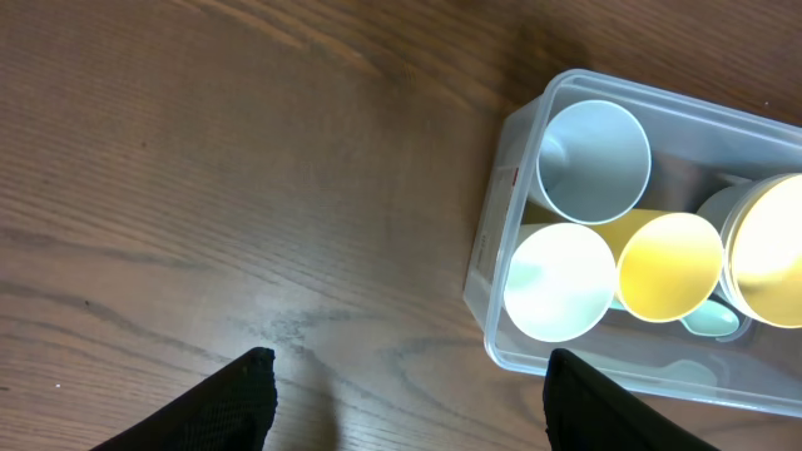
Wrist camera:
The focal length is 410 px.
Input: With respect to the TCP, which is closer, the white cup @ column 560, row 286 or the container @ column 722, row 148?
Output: The white cup.
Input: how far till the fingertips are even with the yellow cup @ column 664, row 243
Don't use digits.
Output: Seventeen centimetres.
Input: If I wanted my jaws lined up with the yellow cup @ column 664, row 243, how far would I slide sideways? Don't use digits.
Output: Right eighteen centimetres.
